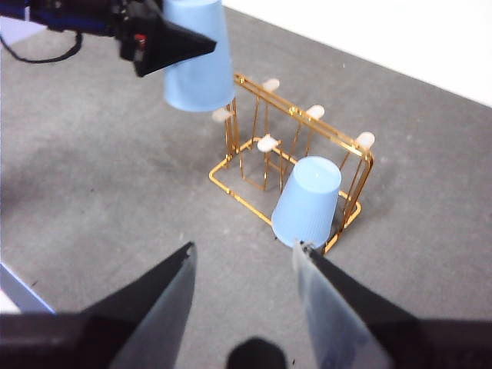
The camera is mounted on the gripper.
* **the seated cup z-depth (metres):** 0.403
* **lateral correction for the seated cup (metres; use signs: + is right):** 0.065
